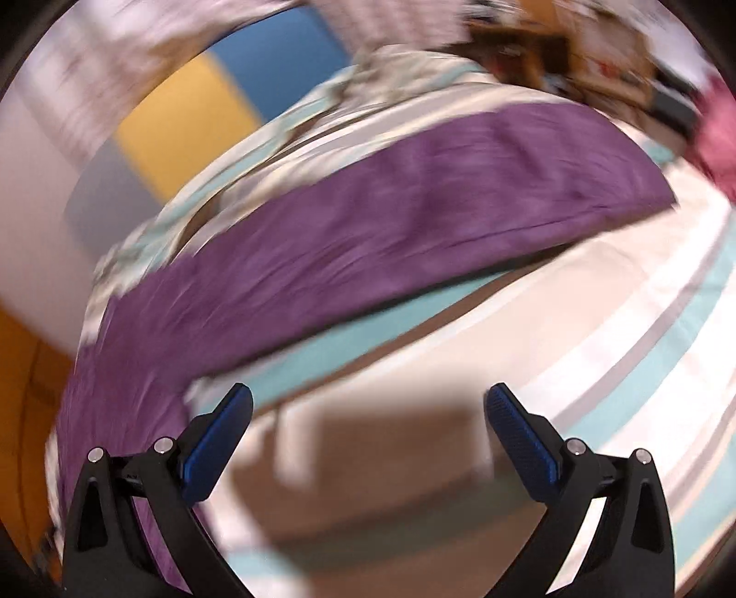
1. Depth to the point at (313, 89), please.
approximately 70.6 cm
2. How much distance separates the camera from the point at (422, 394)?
approximately 14.9 cm
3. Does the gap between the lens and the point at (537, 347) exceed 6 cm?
yes
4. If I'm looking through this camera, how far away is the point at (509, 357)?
approximately 14.0 cm
